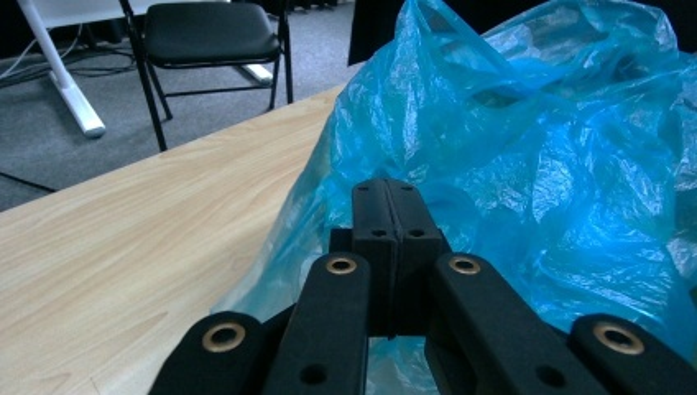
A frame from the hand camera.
1. Pixel (50, 25) — depth? Answer in inches.
About 52.4 in.
2. What's the range from the camera to pixel (253, 27)? Answer in inches.
Estimated at 43.6 in.
3. Which of the two, pixel (145, 311) or pixel (175, 214), is further from the camera?
Pixel (175, 214) sits farther back.
4. Estimate the camera's range to pixel (229, 55). Answer in inches.
About 39.3 in.
5. How far does the camera sit from pixel (68, 377)? Answer in inches.
Approximately 10.1 in.
6. Give the depth of pixel (71, 249) relative to the camera. Answer in inches.
It's roughly 12.9 in from the lens.
7. Between pixel (68, 377) and pixel (50, 25), what's the distance? Answer in inches.
It comes to 63.4 in.
